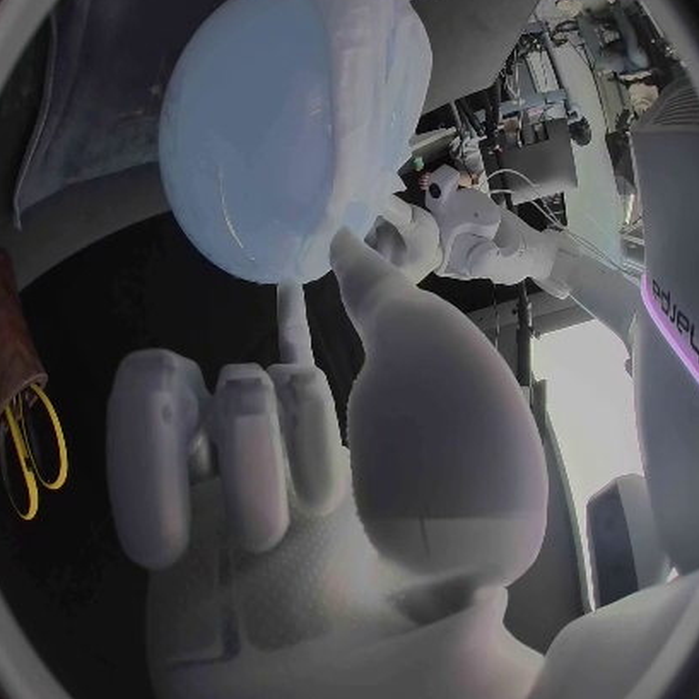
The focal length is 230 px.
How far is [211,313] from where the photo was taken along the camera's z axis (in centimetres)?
61.0

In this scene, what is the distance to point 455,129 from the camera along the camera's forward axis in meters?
1.090

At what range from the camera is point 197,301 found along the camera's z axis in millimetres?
569

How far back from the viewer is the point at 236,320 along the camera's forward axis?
27.36 inches

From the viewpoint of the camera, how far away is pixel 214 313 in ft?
2.039

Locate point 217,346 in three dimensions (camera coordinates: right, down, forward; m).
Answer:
(-0.394, -0.007, 0.623)

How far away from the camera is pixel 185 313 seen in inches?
20.94

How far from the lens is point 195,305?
22.23 inches

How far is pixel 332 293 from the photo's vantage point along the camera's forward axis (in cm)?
124.7

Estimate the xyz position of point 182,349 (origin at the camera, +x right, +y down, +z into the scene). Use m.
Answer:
(-0.441, 0.002, 0.512)

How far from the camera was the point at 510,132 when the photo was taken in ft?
2.859
